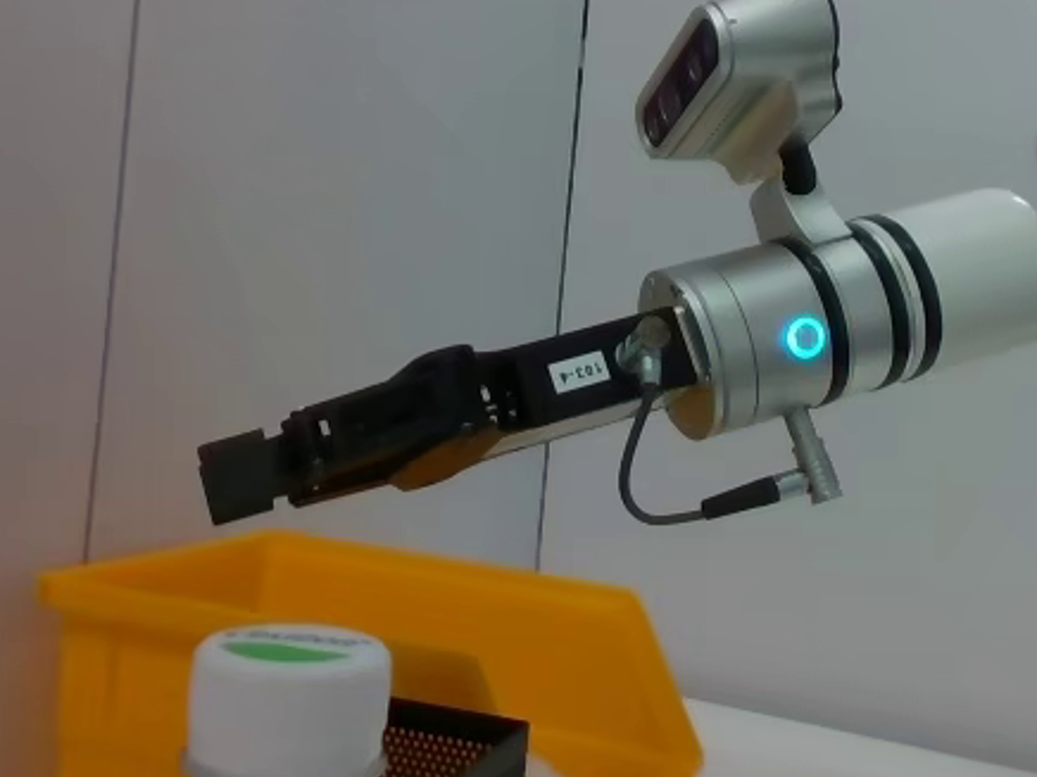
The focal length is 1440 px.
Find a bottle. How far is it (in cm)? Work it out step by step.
Pixel: (288, 697)
Endpoints: (192, 729), (382, 743)
Apparent size = √((382 − 192)² + (743 − 729)²) = 191 px
True size ≈ 2.9 cm
Depth = focal length × true size / apparent size = 1440 × 2.9 / 191 = 21.9 cm
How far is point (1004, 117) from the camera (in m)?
0.859
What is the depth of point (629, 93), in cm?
93.7
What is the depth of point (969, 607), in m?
0.851
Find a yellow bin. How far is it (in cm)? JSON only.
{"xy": [552, 652], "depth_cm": 59.3}
